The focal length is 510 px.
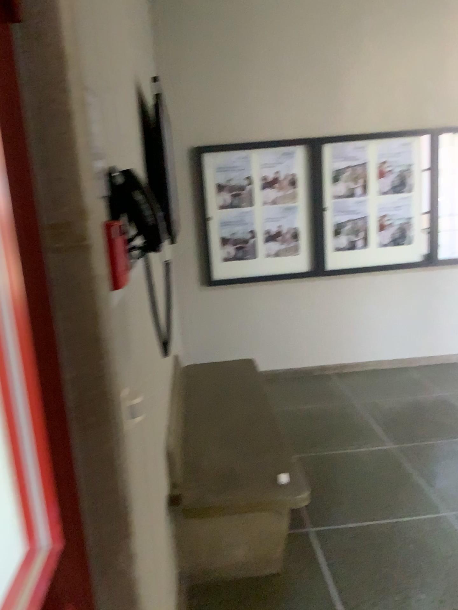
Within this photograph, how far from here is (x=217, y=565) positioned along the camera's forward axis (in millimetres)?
2150

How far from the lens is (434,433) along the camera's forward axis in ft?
10.6

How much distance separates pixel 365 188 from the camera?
4219 mm

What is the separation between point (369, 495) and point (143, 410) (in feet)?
5.65

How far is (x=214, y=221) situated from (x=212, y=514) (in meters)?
2.59

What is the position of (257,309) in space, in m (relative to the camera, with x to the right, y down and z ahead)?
(0.25, 0.10, 4.36)

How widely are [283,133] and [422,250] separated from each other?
5.04ft

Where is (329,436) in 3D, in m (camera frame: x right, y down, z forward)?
(0.65, 0.89, 3.28)

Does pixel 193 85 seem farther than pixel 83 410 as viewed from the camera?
Yes

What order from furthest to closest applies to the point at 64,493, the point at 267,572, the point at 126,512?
1. the point at 267,572
2. the point at 126,512
3. the point at 64,493

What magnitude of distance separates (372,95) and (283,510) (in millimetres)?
3302

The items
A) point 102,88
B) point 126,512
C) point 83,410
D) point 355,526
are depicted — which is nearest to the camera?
point 83,410

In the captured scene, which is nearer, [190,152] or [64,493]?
[64,493]

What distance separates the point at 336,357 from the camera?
4.48 m

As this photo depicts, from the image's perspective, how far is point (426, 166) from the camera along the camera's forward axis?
13.8ft

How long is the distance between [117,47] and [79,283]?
0.81 meters

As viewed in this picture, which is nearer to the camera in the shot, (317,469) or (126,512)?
(126,512)

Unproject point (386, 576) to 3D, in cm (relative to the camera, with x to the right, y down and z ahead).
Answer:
(65, 114, 208)

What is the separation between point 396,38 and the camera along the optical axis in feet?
13.1

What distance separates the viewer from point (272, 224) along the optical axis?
4227 mm

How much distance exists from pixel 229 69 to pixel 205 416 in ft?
9.00

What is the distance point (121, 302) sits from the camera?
3.20 feet

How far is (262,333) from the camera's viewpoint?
4.40m
